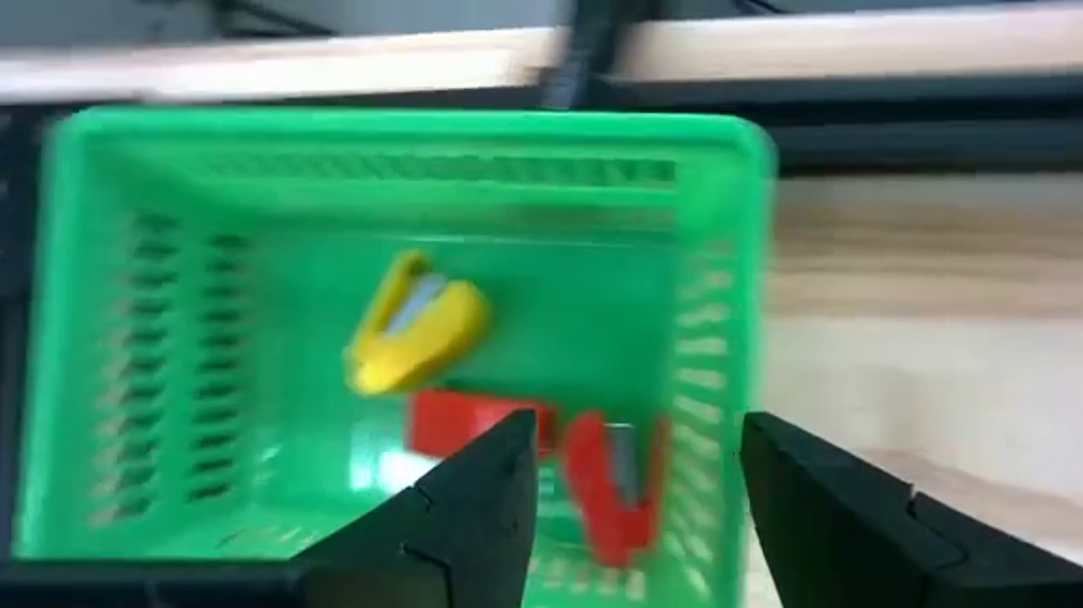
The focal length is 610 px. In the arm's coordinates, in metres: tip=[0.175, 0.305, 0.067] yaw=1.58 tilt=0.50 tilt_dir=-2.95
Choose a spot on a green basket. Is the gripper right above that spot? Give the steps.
Green basket: at (238, 213)
Spot straight below the gripper: (647, 444)
Error right in the picture ≈ -0.111 m
Error up in the picture ≈ 0.063 m
Picture right, in the arm's axes = (cos(yaw), sin(yaw)) = (cos(1.58), sin(1.58)) = (-0.009, 1.000)
Picture up, in the arm's axes = (-sin(yaw), cos(yaw)) = (-1.000, -0.009)
Move = error right × picture right + error up × picture up = -0.111 × (-0.009, 1.000) + 0.063 × (-1.000, -0.009) = (-0.062, -0.112) m
Goal = tip + move = (0.175, 0.305) + (-0.062, -0.112) = (0.113, 0.193) m
Distance to move = √((-0.062)² + (-0.112)²) = 0.128 m
Lined up (within 0.02 m)? 0.128 ≥ 0.02, so no
